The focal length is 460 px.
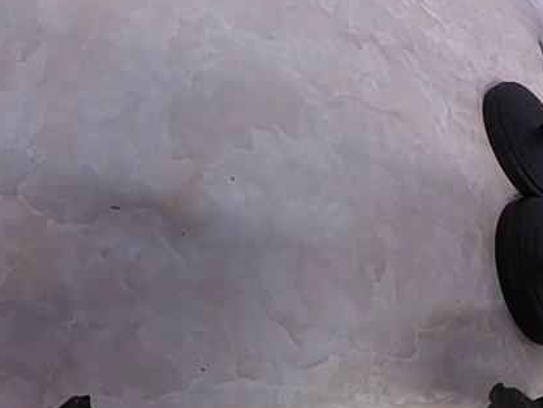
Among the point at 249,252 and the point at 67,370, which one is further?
the point at 249,252

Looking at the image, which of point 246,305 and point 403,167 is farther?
point 403,167

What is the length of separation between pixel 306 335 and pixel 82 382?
99mm

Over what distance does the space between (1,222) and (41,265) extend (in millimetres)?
23

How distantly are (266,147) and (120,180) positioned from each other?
0.075 metres

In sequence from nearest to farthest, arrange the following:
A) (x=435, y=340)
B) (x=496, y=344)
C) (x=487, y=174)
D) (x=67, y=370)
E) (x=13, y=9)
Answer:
(x=67, y=370), (x=13, y=9), (x=435, y=340), (x=496, y=344), (x=487, y=174)

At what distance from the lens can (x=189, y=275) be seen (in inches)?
7.34

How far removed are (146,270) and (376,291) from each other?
0.116m

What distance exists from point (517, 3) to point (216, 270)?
0.521 m

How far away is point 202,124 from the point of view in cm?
21.4

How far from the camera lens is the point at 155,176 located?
19.4cm

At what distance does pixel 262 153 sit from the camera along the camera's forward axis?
223 mm

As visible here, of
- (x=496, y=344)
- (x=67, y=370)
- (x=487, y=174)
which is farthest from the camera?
(x=487, y=174)

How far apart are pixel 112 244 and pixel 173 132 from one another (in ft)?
0.197

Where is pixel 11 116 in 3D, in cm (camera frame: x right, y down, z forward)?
(-11.0, -3.6, 17.1)

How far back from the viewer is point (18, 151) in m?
0.169

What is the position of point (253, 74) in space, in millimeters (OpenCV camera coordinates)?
(-10, -68, 238)

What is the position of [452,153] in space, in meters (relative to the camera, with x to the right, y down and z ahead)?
(0.123, -0.034, 0.296)

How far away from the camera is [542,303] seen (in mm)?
269

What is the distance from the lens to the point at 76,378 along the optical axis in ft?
0.498

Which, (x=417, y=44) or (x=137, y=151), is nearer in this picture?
(x=137, y=151)

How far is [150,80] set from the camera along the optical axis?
20.9 cm

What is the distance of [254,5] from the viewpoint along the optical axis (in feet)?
0.843
